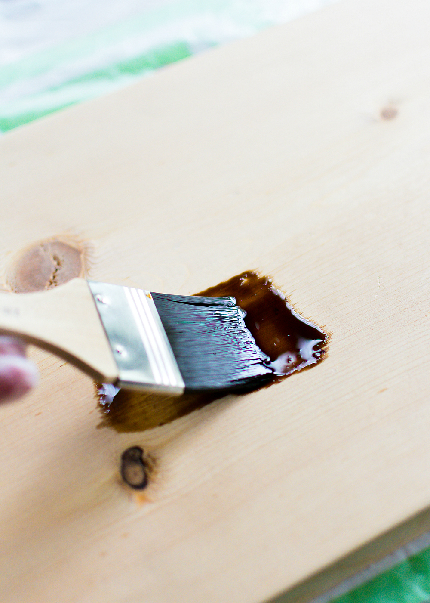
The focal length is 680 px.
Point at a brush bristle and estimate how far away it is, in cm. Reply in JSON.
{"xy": [212, 342], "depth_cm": 29.2}
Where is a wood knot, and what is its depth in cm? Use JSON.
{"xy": [46, 266], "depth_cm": 33.8}
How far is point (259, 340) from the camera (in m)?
0.304
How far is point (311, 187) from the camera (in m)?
0.347
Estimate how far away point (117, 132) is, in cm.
38.5
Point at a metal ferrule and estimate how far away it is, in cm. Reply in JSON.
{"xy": [137, 339], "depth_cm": 27.1}
